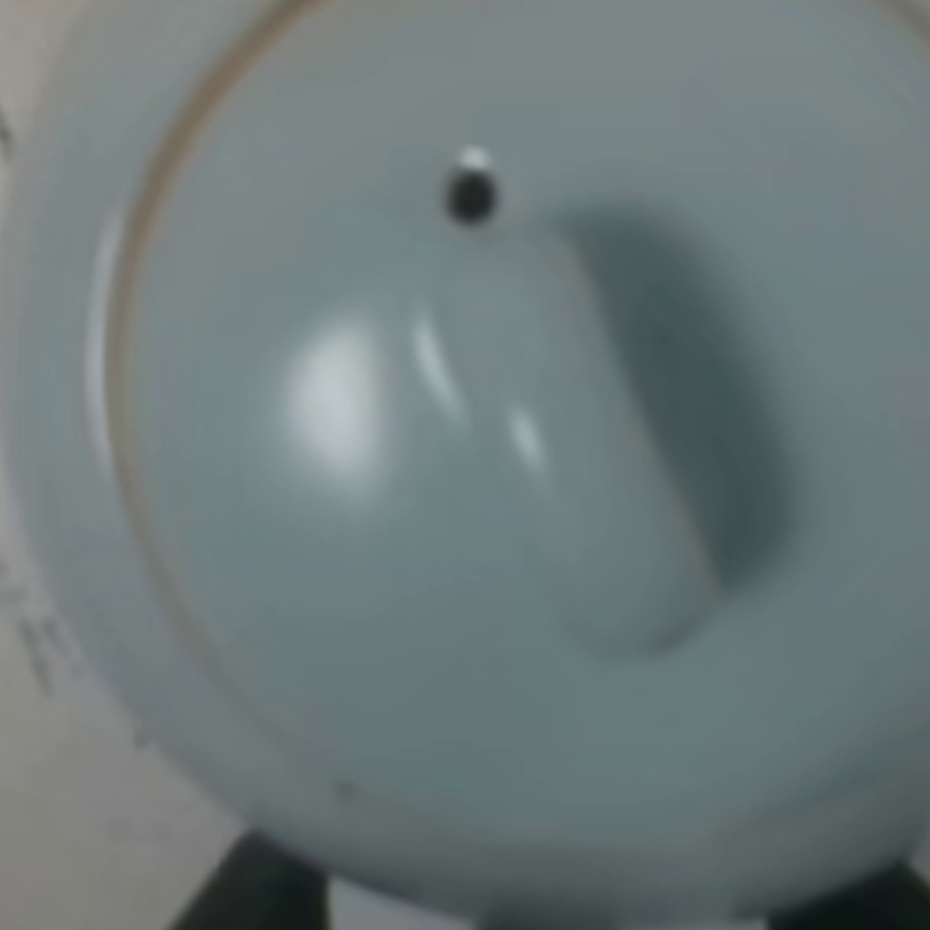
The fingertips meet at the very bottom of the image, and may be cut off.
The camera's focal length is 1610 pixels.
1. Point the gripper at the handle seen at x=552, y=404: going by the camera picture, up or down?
up
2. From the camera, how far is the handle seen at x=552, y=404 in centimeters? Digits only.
7.3
